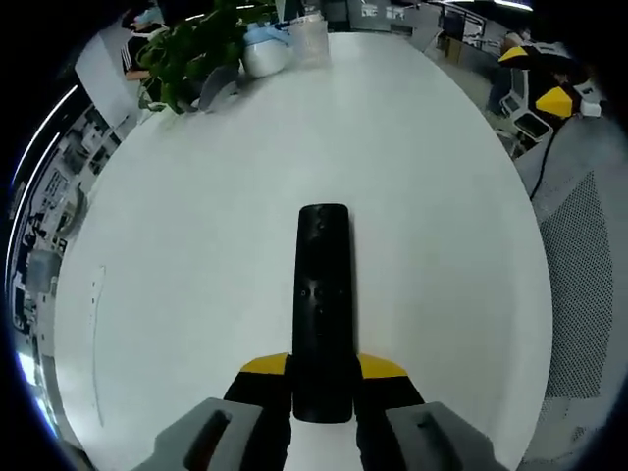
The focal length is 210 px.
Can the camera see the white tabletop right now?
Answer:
Yes
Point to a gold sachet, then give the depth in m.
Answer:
I can't answer that: there isn't a gold sachet in the photo.
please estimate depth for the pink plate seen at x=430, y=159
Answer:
No pink plate in view, so I can't say.
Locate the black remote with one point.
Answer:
x=323, y=294
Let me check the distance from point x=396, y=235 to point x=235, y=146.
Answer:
Estimated: 0.225 m.
